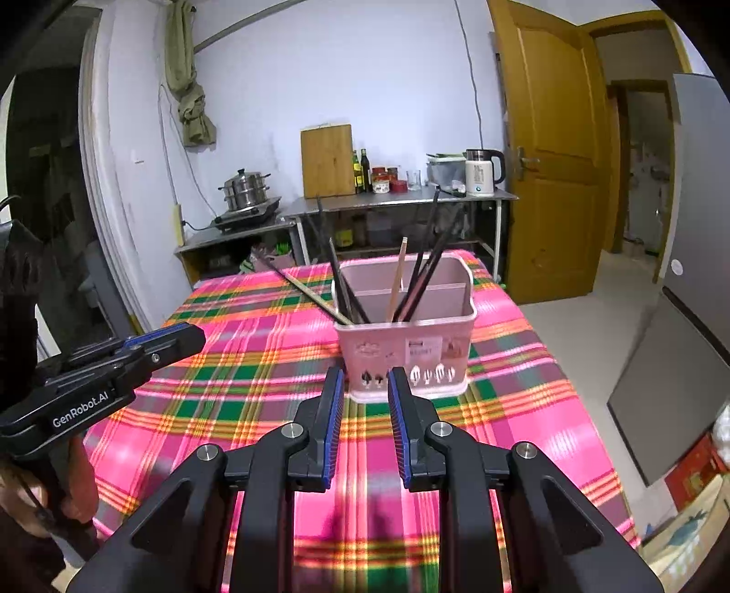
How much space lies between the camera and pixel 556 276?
152.1 centimetres

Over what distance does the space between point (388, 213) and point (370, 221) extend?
122 millimetres

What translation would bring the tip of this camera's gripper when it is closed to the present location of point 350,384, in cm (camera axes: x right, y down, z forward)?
(-1.7, 5.8, 20.4)

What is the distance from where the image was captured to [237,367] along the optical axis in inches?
16.03

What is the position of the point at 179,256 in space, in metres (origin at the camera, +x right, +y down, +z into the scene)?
(-1.047, -0.287, 1.326)

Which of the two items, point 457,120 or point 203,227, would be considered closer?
point 457,120

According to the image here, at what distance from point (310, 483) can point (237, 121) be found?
1.959 m

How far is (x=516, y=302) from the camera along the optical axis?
1.614 metres

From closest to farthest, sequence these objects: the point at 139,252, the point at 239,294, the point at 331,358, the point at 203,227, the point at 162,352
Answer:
1. the point at 162,352
2. the point at 331,358
3. the point at 239,294
4. the point at 139,252
5. the point at 203,227

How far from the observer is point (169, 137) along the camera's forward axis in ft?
3.643

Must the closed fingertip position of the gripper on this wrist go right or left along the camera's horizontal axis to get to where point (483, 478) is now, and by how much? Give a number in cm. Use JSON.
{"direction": "right", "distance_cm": 3.0}

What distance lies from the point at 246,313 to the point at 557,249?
1.738m

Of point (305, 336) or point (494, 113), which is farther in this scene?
point (494, 113)

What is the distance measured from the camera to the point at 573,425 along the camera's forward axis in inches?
9.24

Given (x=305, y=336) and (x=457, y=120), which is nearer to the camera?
(x=305, y=336)

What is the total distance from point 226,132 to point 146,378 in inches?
74.77

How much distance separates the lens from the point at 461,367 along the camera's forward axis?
0.301 meters

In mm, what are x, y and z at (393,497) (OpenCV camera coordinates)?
(28, 180, 219)

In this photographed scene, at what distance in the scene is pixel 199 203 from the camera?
149.0 cm

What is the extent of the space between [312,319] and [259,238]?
1.084m

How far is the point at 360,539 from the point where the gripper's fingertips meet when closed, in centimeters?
17.8

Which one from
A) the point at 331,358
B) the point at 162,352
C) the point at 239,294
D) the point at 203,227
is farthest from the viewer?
the point at 203,227

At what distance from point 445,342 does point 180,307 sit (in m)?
0.650

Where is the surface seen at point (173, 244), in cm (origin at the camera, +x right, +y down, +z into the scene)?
(-105.9, -34.8, 127.7)

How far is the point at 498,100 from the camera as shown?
50.18 inches

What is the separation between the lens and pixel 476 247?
5.342 feet

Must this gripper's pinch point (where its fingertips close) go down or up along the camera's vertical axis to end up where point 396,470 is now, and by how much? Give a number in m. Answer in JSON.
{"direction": "down", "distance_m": 0.127}
